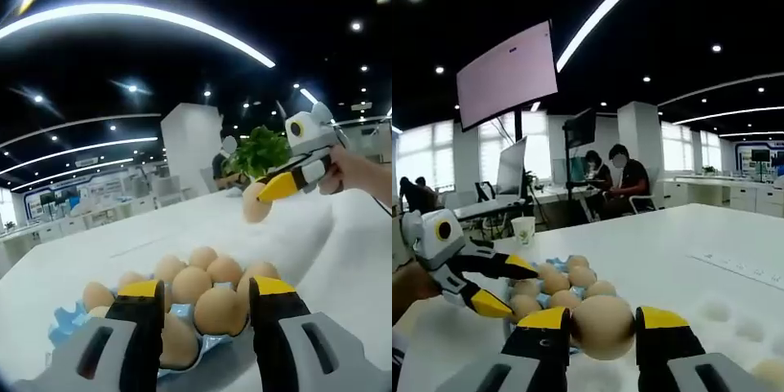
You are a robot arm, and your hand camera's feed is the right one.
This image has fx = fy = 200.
For the spot at pixel column 671, row 189 versus the carried egg at column 601, row 327, the deeper object is the spot at pixel column 671, row 189.
The segment joining the carried egg at column 601, row 327 and the long white table at column 695, row 246 has a length of 17.9 inches.
In this image, the depth of the spot at pixel column 468, row 341 is roughly 7.2 inches.
